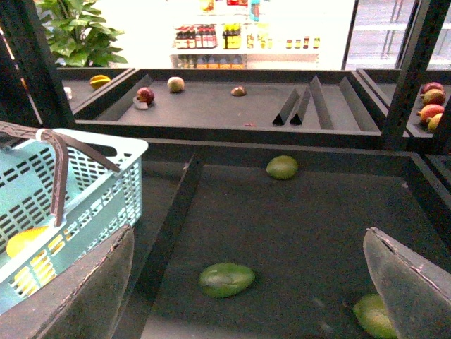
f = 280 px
Input: What does the green fruit at (226, 280) measure across in millimetres? A rough figure will do. Answer in JSON.
Output: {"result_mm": 62}
Input: How far is the green fruit at (226, 280) from where the picture was taken in millimetres? A rough figure will do. Answer in JSON.
Output: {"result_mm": 498}
Input: Roughly how long would you say the green fruit at (226, 280) is in millimetres? A rough figure will do. Answer in JSON.
Output: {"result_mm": 96}
